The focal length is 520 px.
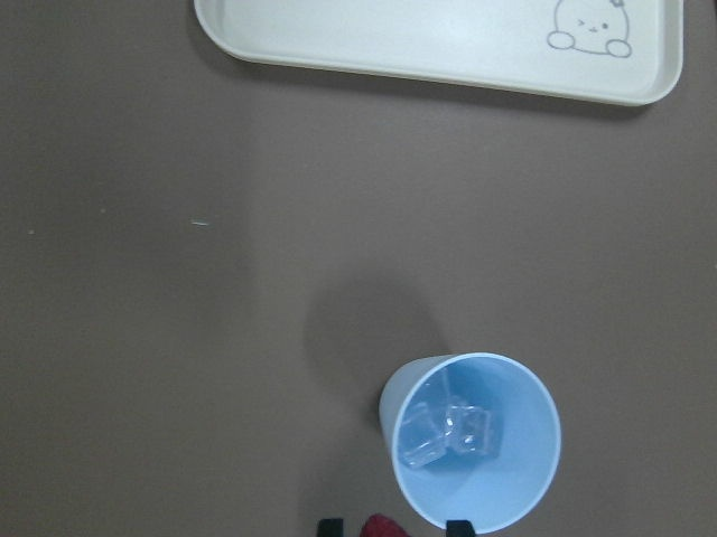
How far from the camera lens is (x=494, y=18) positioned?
332mm

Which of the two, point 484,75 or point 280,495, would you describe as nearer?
point 280,495

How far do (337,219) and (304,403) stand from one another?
0.108m

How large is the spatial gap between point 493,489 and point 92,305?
0.231m

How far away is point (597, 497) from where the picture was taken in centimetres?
32.4

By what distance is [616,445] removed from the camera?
1.075 feet

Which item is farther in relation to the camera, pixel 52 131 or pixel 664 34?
pixel 664 34

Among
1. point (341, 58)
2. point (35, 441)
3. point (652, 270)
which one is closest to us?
point (35, 441)

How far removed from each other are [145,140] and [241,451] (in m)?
0.183

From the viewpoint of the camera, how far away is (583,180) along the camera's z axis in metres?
0.336

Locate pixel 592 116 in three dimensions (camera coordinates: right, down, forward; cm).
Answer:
(15.2, -10.1, 34.0)

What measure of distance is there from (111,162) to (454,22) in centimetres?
22.3

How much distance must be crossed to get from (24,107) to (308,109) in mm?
156

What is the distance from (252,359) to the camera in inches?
11.65

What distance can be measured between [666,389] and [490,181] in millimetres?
177

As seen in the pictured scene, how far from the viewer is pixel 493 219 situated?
32.5 cm

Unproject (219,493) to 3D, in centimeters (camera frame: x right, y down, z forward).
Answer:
(-7.7, 12.3, 28.8)

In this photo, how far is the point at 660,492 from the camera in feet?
1.084

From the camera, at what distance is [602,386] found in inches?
12.95

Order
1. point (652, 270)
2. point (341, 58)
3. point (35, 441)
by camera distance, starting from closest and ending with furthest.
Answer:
point (35, 441), point (341, 58), point (652, 270)

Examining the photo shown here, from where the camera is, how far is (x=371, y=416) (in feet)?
0.998

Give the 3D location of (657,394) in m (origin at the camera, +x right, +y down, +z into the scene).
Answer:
(0.192, 0.079, 0.335)

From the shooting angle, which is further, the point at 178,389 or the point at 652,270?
the point at 652,270
